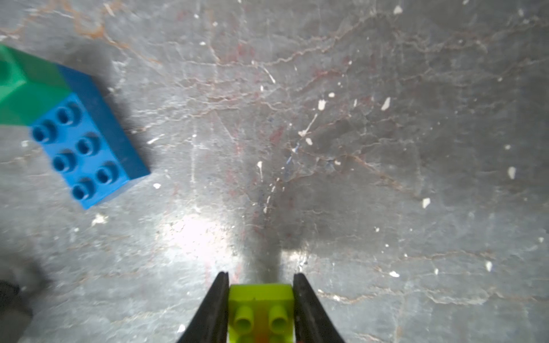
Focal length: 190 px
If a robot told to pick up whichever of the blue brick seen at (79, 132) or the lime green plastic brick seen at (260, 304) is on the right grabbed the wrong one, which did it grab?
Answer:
The blue brick
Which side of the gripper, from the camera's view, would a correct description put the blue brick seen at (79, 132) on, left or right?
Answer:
Left
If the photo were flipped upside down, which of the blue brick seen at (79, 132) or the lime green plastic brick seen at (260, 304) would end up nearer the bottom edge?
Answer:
The blue brick
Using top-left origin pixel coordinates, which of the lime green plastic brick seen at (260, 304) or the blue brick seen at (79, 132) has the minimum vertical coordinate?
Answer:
The blue brick
